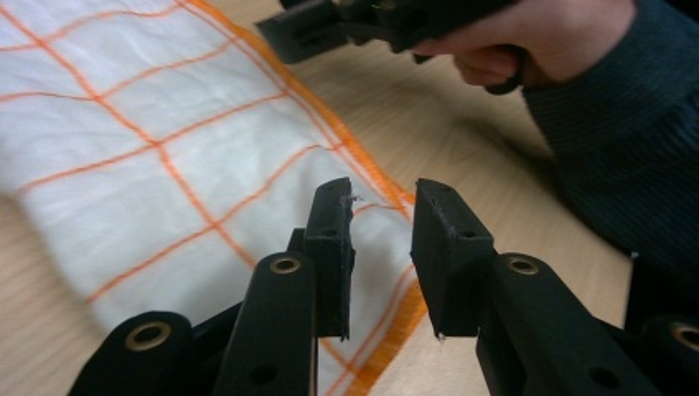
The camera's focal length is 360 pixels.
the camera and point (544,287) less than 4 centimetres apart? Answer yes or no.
No

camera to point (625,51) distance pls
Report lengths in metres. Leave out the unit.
0.164

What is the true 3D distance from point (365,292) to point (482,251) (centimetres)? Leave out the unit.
8.3

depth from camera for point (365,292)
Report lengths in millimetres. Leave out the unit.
148

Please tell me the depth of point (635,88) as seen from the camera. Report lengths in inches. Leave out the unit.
6.6

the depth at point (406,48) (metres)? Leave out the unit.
0.148

